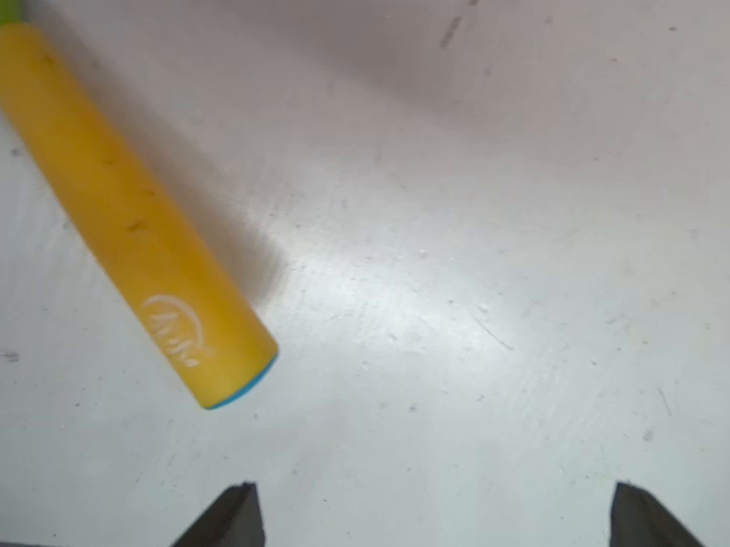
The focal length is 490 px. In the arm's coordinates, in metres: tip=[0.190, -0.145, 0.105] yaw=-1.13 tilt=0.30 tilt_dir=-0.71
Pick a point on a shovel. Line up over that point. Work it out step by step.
Shovel: at (123, 210)
Where the gripper would land: (363, 301)
Error right in the image ≈ -0.061 m
Error up in the image ≈ 0.046 m
Image right, in the arm's axes = (cos(yaw), sin(yaw)) = (cos(-1.13), sin(-1.13)) = (0.427, -0.904)
Image up, in the arm's axes = (-sin(yaw), cos(yaw)) = (0.904, 0.427)
Move = error right × image right + error up × image up = -0.061 × (0.427, -0.904) + 0.046 × (0.904, 0.427) = (0.016, 0.075) m
Goal = tip + move = (0.190, -0.145) + (0.016, 0.075) = (0.206, -0.070) m
Distance to move = √(0.016² + 0.075²) = 0.077 m
Lined up to begin with (within 0.02 m)? 0.077 ≥ 0.02, so no
